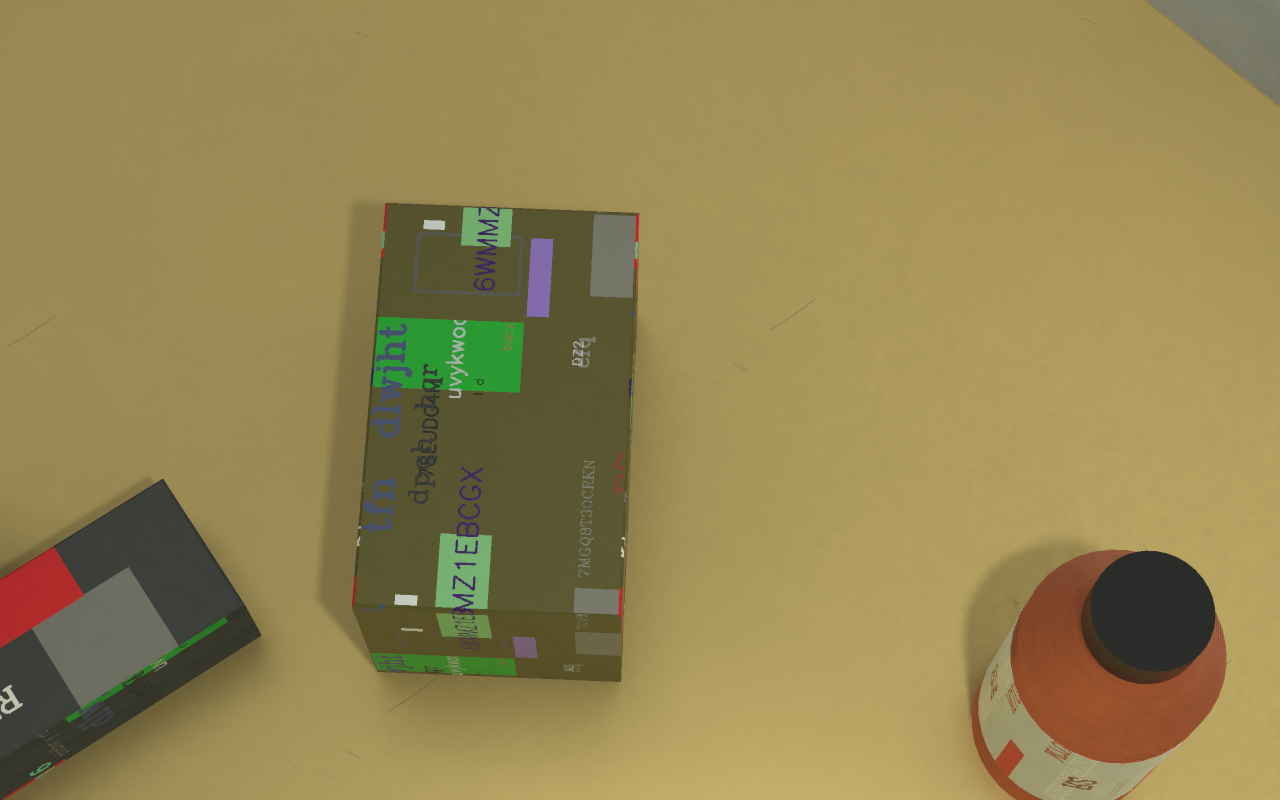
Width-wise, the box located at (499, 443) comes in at 3 in.
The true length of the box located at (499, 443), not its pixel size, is 5 in.
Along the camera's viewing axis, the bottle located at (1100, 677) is 24 in out.
